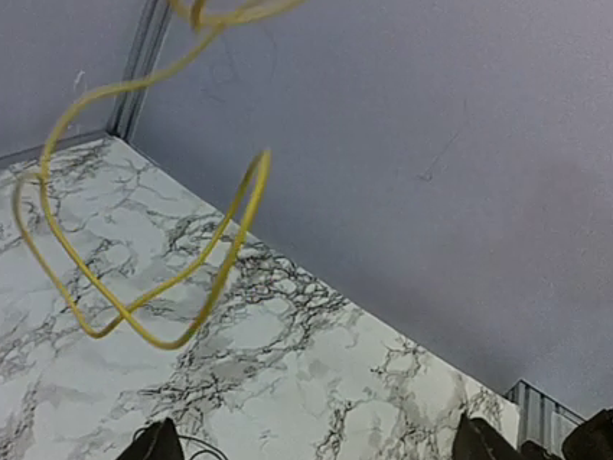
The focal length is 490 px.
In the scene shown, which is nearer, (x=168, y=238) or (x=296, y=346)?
(x=296, y=346)

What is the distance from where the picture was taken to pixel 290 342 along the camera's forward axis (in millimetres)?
517

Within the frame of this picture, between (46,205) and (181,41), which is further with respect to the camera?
(181,41)

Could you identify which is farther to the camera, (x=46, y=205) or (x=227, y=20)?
(x=227, y=20)

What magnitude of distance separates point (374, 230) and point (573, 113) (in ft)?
0.970

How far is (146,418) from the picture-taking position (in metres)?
0.370

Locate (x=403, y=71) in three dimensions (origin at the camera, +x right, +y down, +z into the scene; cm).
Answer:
(11.7, -19.0, 55.8)

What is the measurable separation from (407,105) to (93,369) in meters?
0.451

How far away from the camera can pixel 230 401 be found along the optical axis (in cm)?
42.1

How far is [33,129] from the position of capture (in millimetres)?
580

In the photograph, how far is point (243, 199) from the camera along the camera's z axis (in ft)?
2.328

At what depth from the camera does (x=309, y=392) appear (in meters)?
0.470

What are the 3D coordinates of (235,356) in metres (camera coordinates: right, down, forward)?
(-0.070, 0.126, 0.469)

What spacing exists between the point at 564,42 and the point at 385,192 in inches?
11.46

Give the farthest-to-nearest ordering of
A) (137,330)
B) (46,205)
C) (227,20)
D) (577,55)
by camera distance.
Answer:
(227,20), (46,205), (577,55), (137,330)

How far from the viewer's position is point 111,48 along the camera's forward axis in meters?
0.623

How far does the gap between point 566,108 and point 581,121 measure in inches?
0.97

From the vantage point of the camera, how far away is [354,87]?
58.8 centimetres

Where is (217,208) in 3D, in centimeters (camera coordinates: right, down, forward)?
(-13.5, -3.2, 73.0)

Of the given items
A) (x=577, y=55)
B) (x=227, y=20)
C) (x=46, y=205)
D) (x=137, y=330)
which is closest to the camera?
(x=137, y=330)

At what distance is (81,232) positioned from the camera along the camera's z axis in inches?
19.86

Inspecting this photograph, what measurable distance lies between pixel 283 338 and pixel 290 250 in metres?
0.204

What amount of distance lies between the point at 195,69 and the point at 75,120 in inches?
7.59
